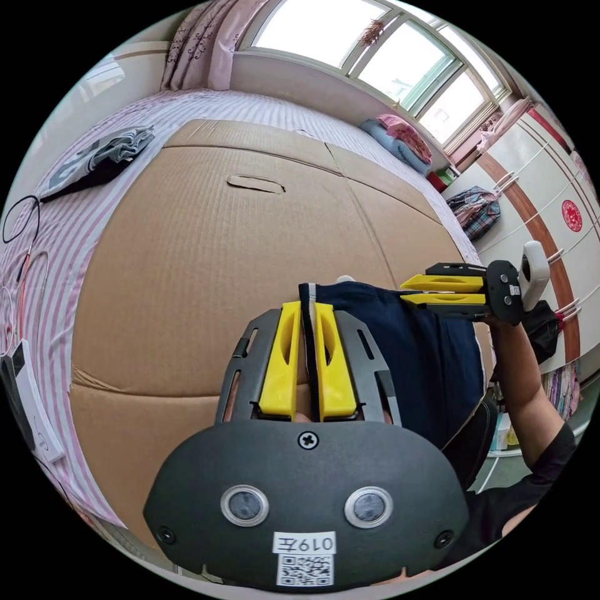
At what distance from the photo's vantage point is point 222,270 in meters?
0.336

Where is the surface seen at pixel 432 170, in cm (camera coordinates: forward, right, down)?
(273.0, 307.1, -314.2)

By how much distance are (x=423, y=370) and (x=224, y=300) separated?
21.28 inches

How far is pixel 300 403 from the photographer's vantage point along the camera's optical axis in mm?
294

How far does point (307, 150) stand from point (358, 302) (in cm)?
86.0

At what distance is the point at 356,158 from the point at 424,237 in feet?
2.291

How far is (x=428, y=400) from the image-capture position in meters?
0.394

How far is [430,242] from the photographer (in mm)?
843

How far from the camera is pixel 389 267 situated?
0.554 meters

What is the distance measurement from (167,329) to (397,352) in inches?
19.67

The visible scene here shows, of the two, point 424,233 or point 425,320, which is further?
point 424,233

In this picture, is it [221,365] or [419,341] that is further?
[419,341]

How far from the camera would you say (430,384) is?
0.413 meters

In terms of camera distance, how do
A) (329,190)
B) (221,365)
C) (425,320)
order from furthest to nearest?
(329,190) → (425,320) → (221,365)

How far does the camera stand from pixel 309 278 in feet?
1.339

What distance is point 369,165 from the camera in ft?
3.153

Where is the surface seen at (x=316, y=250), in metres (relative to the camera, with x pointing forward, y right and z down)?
(0.452, 0.038, -0.143)

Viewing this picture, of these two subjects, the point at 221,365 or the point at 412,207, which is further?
the point at 412,207

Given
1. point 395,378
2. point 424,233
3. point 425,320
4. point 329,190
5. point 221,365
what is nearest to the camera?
point 221,365

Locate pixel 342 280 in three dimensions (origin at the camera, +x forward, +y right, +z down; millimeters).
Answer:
(433, 100, -59)

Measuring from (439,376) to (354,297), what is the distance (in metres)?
0.407

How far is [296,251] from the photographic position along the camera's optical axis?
0.425 metres

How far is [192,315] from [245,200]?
0.347 metres
